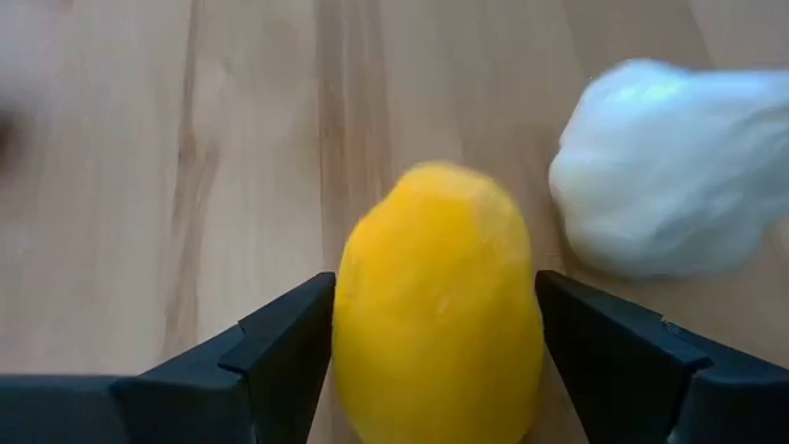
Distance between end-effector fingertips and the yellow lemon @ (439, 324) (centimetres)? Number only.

3.3

